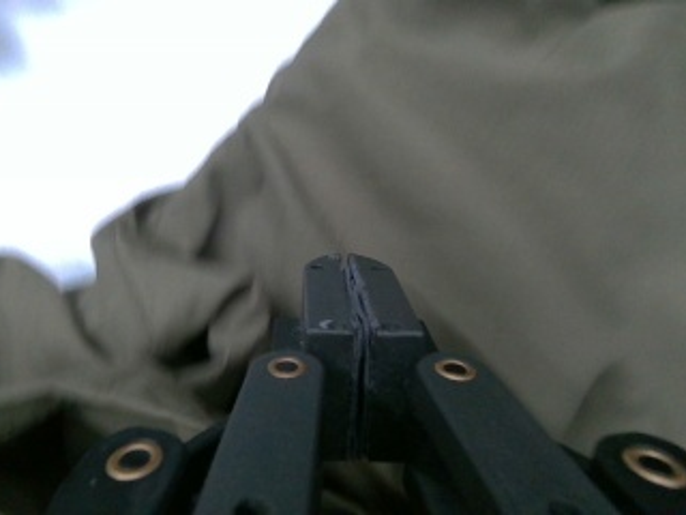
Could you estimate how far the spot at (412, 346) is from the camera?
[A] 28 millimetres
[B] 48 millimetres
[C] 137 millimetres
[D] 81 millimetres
D
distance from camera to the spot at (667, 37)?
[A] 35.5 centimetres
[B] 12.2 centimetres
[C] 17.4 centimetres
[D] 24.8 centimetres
C
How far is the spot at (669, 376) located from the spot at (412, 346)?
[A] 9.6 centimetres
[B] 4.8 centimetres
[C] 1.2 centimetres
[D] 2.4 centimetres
A
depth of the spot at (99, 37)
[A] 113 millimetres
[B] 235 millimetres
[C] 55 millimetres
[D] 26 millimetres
B
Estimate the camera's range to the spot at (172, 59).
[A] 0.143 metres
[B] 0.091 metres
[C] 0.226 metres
C
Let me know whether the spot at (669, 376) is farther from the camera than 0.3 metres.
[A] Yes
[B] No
B
